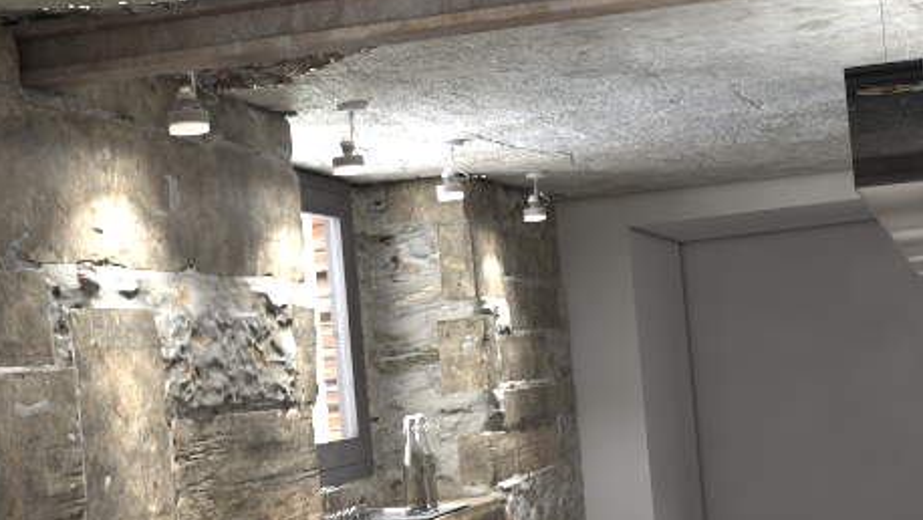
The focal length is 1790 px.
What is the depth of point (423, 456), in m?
5.390
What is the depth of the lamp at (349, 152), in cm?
426.1
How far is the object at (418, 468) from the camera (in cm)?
533.6
